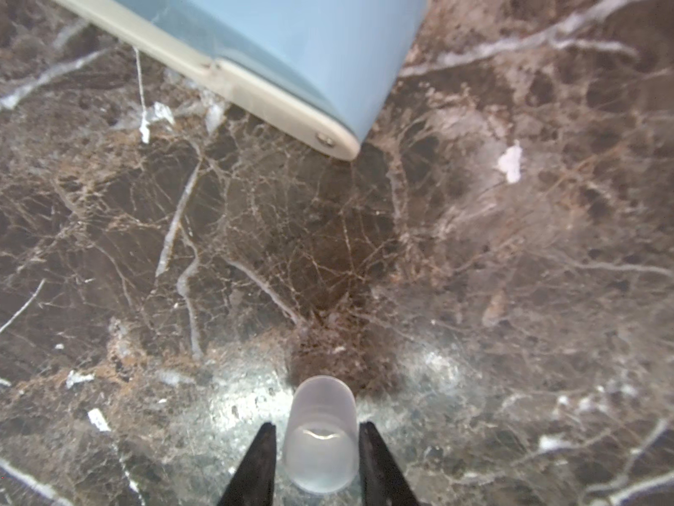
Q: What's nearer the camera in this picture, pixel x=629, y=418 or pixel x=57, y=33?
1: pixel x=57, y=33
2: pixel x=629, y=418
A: 1
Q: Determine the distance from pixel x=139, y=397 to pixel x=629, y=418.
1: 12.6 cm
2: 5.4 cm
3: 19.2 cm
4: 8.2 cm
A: 3
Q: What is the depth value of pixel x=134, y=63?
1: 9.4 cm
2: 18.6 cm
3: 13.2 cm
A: 1
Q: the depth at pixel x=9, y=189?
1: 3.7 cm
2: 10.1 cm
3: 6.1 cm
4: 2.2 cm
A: 2
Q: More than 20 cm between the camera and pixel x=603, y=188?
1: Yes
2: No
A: 2
